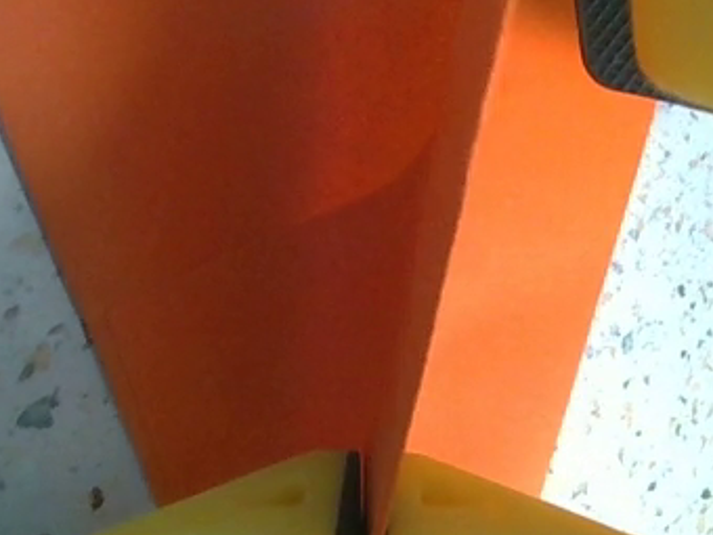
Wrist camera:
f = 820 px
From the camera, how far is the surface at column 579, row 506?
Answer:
0.139 meters.
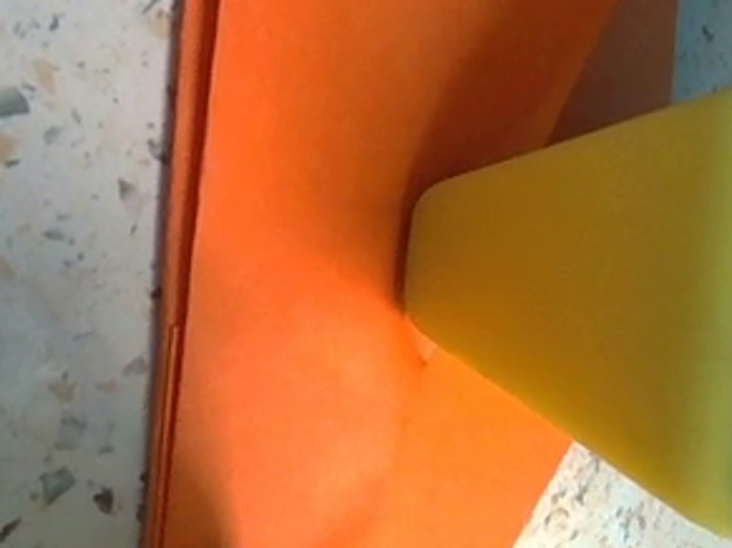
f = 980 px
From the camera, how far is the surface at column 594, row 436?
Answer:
0.085 meters.
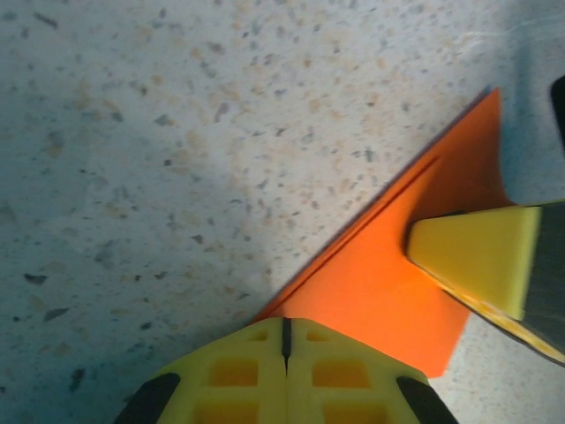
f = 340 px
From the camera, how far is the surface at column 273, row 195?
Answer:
0.091 meters.
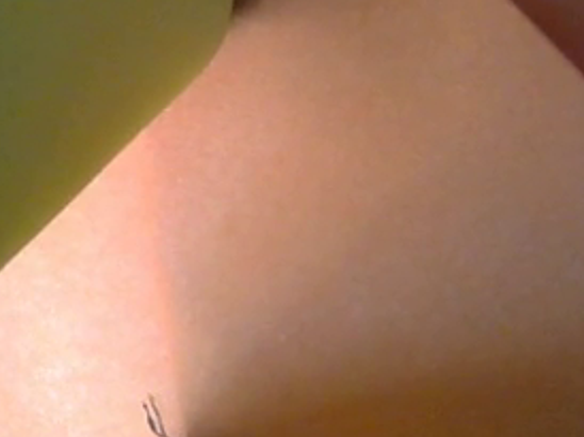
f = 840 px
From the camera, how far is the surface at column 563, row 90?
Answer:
0.065 meters.
